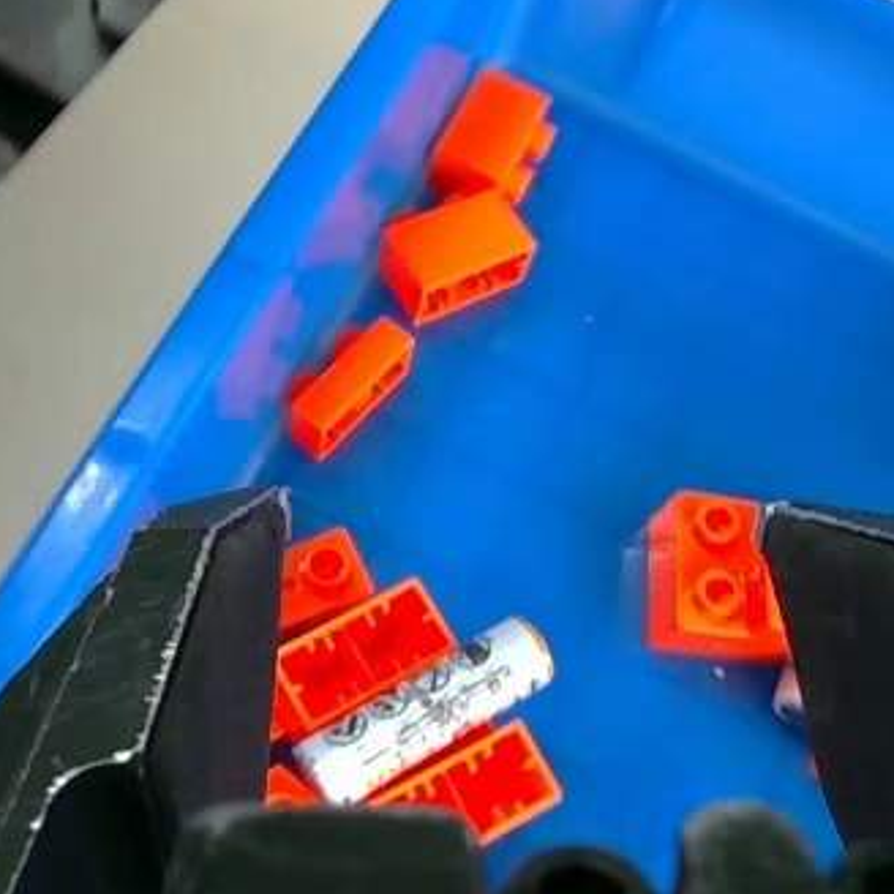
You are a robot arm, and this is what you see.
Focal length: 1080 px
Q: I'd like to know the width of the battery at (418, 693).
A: Approximately 13 millimeters
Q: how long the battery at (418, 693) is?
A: Approximately 47 millimeters
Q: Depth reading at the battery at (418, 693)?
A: Approximately 189 millimeters
